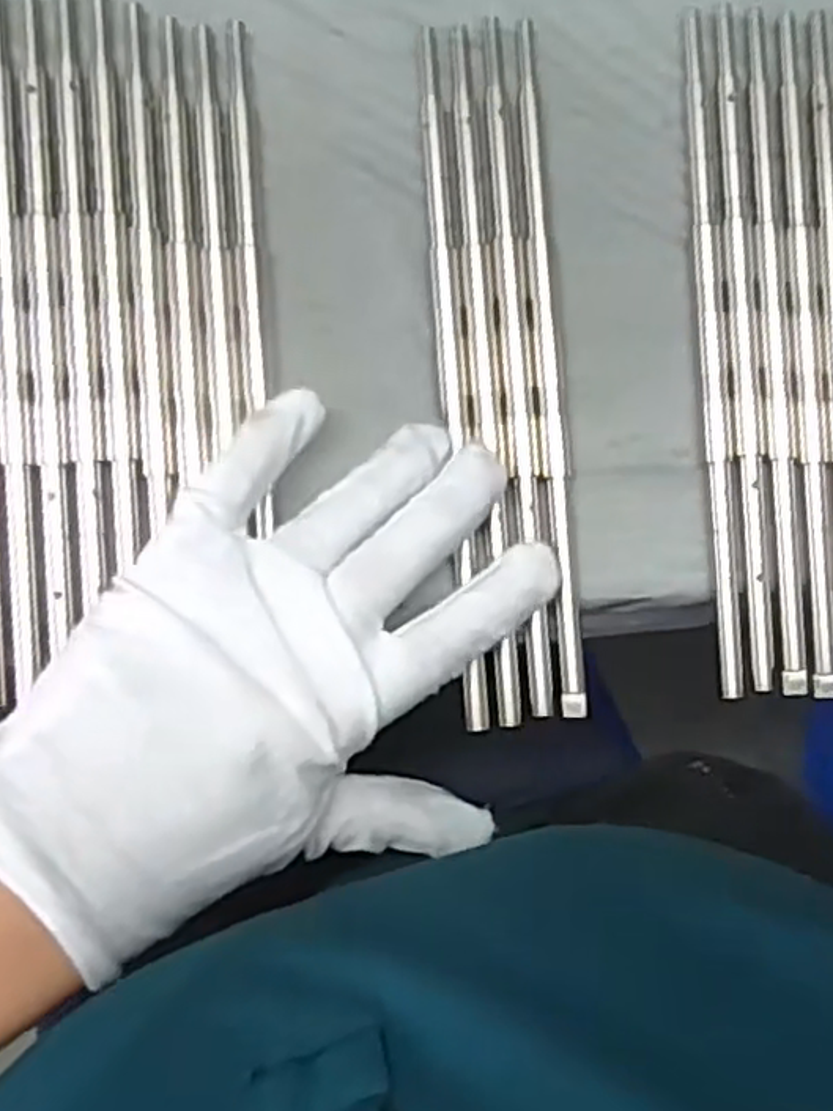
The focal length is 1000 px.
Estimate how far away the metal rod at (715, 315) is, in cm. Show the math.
Edges: (701, 21), (741, 696)
Actual size: about 20.9 cm
Size in pixels = sqrt((741 - 701)^2 + (696 - 21)^2) = 676 px
Depth = focal length * actual size / size in pixels = 1000 * 20.9 / 676 = 30.9 cm
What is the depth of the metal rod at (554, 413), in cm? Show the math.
Edges: (523, 25), (576, 717)
Actual size: about 21.3 cm
Size in pixels = sqrt((576 - 523)^2 + (717 - 25)^2) = 694 px
Depth = focal length * actual size / size in pixels = 1000 * 21.3 / 694 = 30.7 cm
